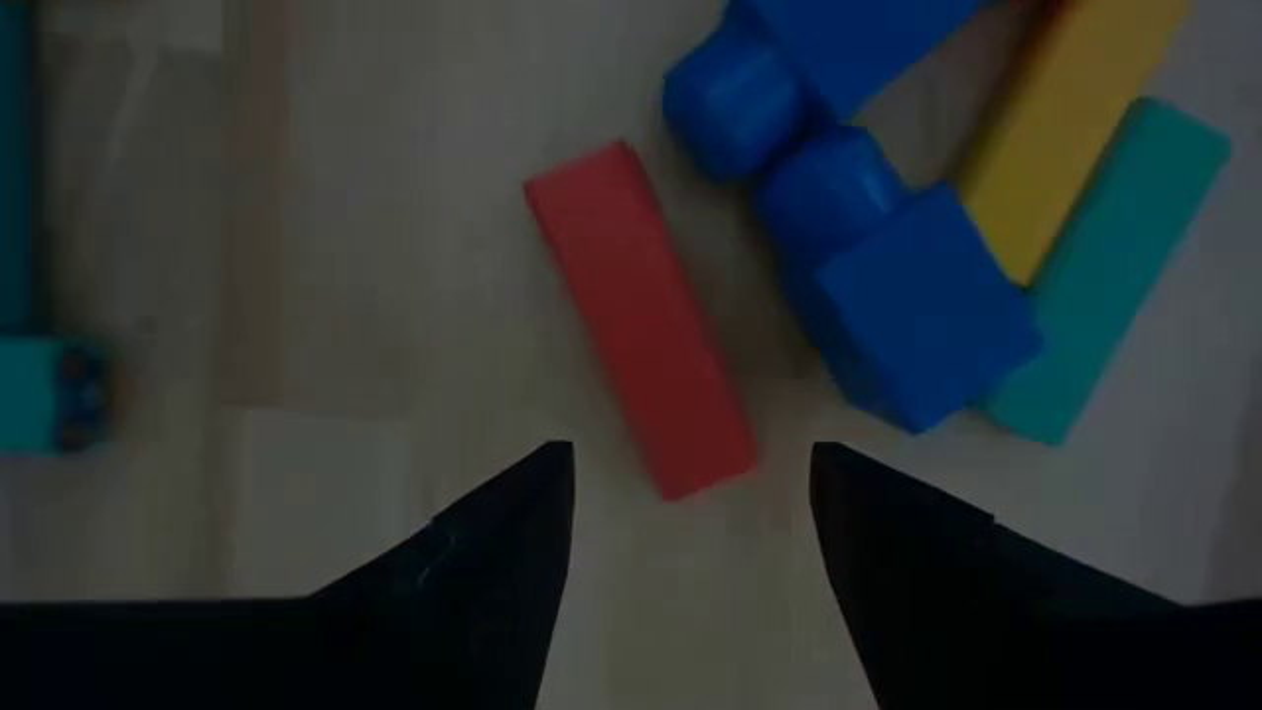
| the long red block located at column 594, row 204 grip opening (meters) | 0.023 |
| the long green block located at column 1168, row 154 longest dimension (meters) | 0.076 |
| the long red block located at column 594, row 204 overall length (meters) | 0.073 |
